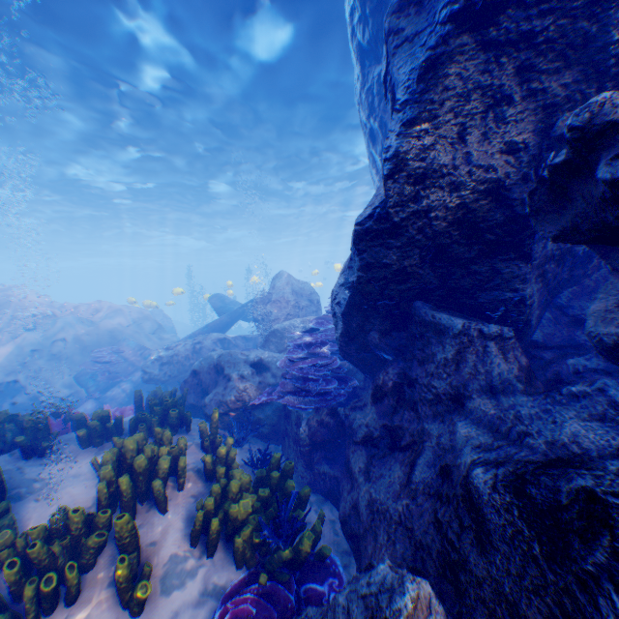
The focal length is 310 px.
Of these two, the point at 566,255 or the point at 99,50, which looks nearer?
the point at 566,255

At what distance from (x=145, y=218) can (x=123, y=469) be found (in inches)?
1279

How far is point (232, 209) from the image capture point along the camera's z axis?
98.2ft

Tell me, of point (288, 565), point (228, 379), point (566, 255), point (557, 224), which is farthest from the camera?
point (228, 379)

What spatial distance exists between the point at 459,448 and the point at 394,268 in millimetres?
2030

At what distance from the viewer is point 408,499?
3.13 metres

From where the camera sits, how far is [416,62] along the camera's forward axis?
3.07 metres

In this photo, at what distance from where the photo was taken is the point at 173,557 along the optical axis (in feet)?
11.4

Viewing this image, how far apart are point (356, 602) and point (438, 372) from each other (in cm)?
237

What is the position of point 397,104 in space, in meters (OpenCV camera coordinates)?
(0.92, -2.13, 3.23)

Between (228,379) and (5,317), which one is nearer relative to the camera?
(228,379)

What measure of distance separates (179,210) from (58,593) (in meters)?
30.6

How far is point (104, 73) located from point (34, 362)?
12.0 metres

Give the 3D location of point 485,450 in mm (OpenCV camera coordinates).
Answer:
(1464, 1174, 2582)

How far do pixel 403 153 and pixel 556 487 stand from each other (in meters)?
3.08

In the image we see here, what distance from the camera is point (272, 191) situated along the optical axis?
84.0 ft

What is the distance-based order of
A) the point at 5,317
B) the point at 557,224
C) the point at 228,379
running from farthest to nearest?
the point at 5,317
the point at 228,379
the point at 557,224

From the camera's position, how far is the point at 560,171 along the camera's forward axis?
2.34m

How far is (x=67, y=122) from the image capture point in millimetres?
14391

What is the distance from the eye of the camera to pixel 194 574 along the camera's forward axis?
3.34 m

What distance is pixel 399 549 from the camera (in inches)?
115

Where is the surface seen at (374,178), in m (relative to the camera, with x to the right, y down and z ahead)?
(2.06, -4.14, 9.77)

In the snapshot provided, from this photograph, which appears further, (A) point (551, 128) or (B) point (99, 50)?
(B) point (99, 50)
